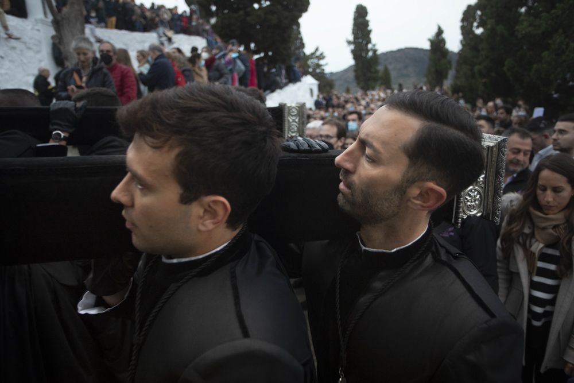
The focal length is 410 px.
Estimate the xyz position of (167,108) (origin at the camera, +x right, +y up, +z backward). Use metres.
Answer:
(-0.33, 0.23, -1.13)

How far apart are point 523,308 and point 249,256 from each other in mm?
2208

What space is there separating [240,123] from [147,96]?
30 cm

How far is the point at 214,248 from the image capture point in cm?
125

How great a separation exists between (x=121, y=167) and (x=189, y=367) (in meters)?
0.61

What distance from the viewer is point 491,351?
1.16 meters

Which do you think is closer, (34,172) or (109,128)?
(34,172)

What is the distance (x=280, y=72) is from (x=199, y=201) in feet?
57.1

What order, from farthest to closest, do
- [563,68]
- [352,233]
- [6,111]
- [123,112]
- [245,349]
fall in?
[563,68], [6,111], [352,233], [123,112], [245,349]

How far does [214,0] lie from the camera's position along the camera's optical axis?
19.2m

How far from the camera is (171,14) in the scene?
18203 millimetres

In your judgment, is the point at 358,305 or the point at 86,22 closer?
the point at 358,305

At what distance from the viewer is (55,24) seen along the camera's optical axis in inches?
355

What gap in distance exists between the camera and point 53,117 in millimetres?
2303

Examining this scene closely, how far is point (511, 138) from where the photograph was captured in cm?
388

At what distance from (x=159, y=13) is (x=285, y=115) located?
16.7 m

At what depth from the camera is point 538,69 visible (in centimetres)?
1090

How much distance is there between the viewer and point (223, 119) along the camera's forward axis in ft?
3.70

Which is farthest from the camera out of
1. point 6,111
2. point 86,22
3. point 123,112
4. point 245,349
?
point 86,22

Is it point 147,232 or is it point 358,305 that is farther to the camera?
point 358,305

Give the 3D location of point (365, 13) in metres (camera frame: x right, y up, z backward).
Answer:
(10.58, 23.84, -54.81)

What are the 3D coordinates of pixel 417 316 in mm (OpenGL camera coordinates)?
(408, -393, -1284)

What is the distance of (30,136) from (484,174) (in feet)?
7.70
